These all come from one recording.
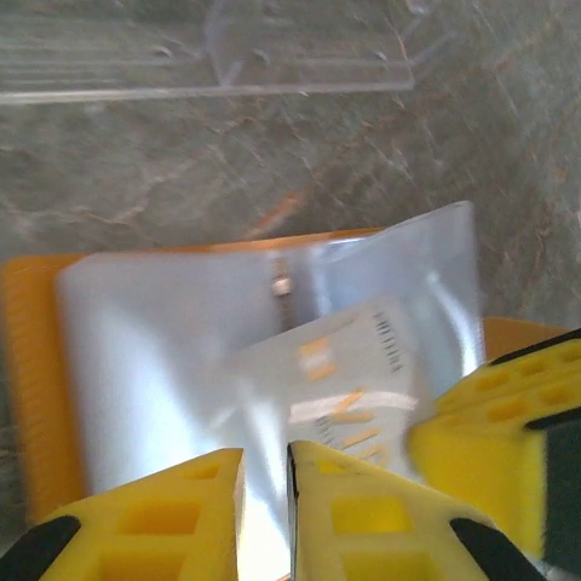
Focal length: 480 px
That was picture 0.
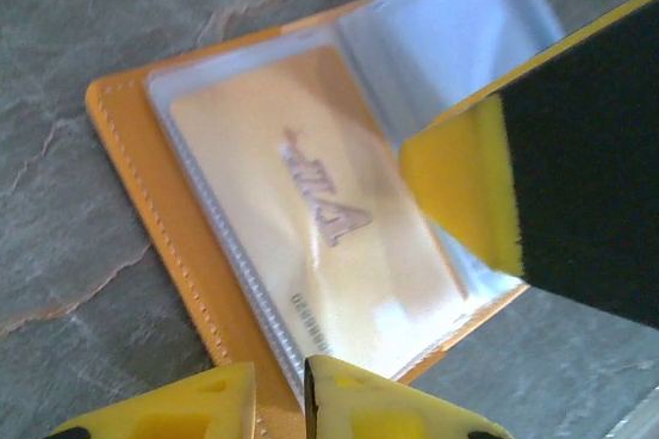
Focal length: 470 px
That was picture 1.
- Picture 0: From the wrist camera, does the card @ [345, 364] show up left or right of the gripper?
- Right
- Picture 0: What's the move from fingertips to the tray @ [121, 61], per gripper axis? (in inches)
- Left 1.7 in, up 2.9 in, forward 3.4 in
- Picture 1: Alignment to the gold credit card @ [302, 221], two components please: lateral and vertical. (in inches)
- Right 0.2 in, up 0.6 in
